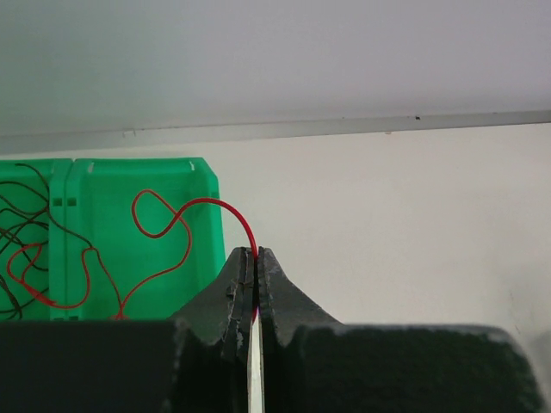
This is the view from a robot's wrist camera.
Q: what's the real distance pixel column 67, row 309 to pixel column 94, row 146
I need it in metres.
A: Somewhere around 0.192 metres.
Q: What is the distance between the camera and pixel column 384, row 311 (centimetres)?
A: Pixel column 384, row 311 sits about 42.9 centimetres away.
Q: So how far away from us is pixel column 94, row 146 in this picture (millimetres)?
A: It's about 382 millimetres away.
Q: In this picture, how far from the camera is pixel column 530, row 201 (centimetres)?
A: Maybe 55.7 centimetres.
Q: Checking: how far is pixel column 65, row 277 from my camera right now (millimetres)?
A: About 259 millimetres from the camera.
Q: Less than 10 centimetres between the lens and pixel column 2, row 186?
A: no
